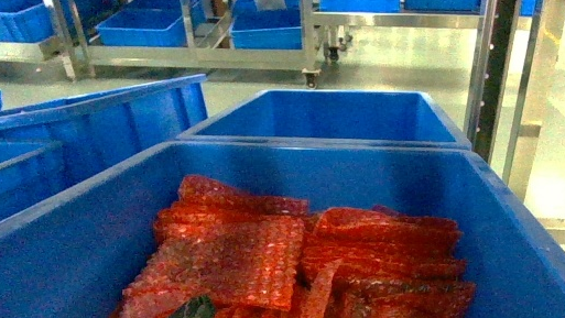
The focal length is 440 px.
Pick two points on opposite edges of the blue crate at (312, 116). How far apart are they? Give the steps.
Real size ≈ 35.3 cm
Opposite edges: (219, 113), (451, 121)
Size in the image = √((451 − 219)² + (121 − 113)²) = 232 px
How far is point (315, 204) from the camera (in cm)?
50.7
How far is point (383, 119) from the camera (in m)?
0.939
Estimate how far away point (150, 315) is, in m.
0.314
